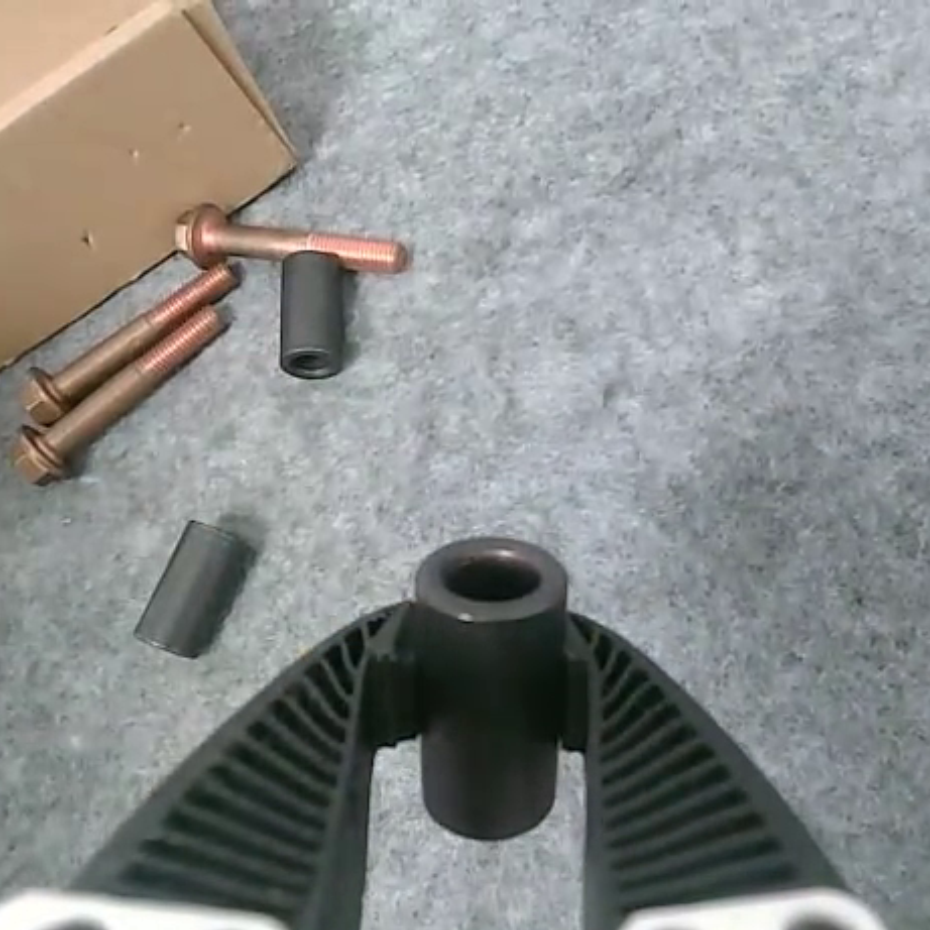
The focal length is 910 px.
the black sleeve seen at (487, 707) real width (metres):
0.027
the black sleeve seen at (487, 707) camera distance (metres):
0.118
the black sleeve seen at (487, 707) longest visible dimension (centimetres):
4.2
